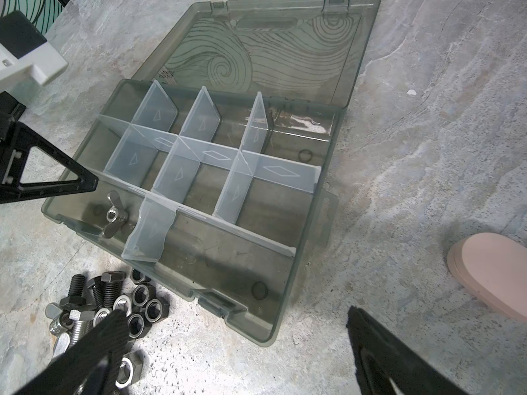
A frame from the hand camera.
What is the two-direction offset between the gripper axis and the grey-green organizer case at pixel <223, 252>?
Left by 0.010 m and down by 0.070 m.
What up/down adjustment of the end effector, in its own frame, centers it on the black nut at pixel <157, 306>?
Down by 0.117 m.
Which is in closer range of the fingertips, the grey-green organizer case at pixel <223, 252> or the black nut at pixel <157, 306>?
The grey-green organizer case.
